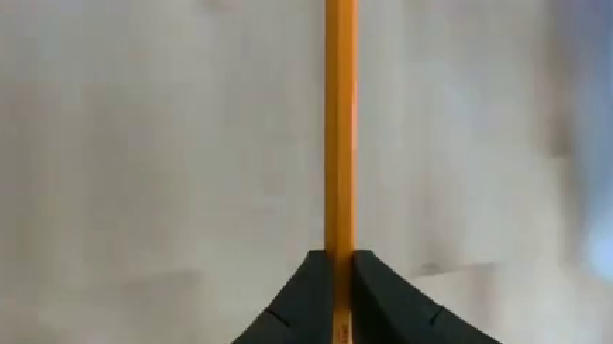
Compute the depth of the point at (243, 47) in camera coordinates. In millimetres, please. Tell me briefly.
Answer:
It's 154 mm away.
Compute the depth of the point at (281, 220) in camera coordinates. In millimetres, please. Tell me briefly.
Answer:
It's 162 mm away.
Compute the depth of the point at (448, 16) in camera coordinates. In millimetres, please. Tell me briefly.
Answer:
It's 184 mm away.
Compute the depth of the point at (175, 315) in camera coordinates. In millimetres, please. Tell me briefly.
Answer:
It's 150 mm away.
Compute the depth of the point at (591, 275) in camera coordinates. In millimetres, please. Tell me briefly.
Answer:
It's 228 mm away.
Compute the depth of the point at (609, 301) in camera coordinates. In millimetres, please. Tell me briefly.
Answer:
It's 235 mm away.
